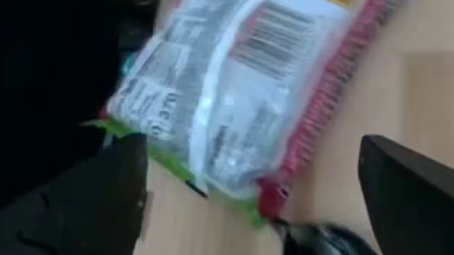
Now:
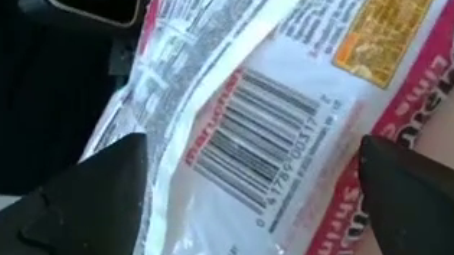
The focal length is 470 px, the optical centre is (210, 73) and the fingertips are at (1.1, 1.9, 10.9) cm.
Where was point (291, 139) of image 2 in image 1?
[298, 38]
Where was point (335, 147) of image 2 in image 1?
[325, 43]
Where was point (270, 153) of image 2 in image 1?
[284, 46]
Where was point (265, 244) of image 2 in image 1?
[284, 99]
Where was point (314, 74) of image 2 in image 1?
[312, 2]
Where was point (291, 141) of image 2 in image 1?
[298, 39]
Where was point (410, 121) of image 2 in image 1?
[363, 39]
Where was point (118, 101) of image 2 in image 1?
[158, 40]
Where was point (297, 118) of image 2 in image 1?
[301, 26]
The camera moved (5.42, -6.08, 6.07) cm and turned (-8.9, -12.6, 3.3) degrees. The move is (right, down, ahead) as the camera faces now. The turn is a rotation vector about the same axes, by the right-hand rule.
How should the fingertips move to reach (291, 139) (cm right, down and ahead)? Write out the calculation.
Same point in image 1: (298, 38)
Lens distortion: small
With the camera's turn undone = (298, 38) rotated by (8.9, 12.6, -3.3) degrees = (411, -51)
Parallax in y = -51 - 139 = -190 px
Pixels from centre = -51 - 73 = -124 px
Depth = (focal length * move down - pixels from centre * move ahead) / parallax = (470 * (-6.08) - (-124) * 6.07) / (-190) = (-2857.6 - (-752.68)) / (-190) = -2104.92 / (-190) = 11.1 cm
Right of the camera = (x - centre x) * depth / focal length = (291 - 210) * 11.1 / 470 = 1.9 cm
Down from the camera = (y - centre y) * depth / focal length = (139 - 73) * 11.1 / 470 = 1.6 cm
Offset = (right, down, depth) - fingertips = (1.9, 1.6, 11.1) - (1.1, 1.9, 10.9) = (0.8, -0.3, 0.2) cm
Between the fingers? yes
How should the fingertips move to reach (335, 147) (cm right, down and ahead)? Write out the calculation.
Same point in image 1: (325, 43)
Lens distortion: small
With the camera's turn undone = (325, 43) rotated by (8.9, 12.6, -3.3) degrees = (443, -48)
Parallax in y = -48 - 147 = -195 px
Pixels from centre = -48 - 73 = -121 px
Depth = (focal length * move down - pixels from centre * move ahead) / parallax = (470 * (-6.08) - (-121) * 6.07) / (-195) = (-2857.6 - (-734.47)) / (-195) = -2123.13 / (-195) = 10.9 cm
Right of the camera = (x - centre x) * depth / focal length = (335 - 210) * 10.9 / 470 = 2.9 cm
Down from the camera = (y - centre y) * depth / focal length = (147 - 73) * 10.9 / 470 = 1.7 cm
Offset = (right, down, depth) - fingertips = (2.9, 1.7, 10.9) - (1.1, 1.9, 10.9) = (1.8, -0.2, 0.0) cm
Between the fingers? yes
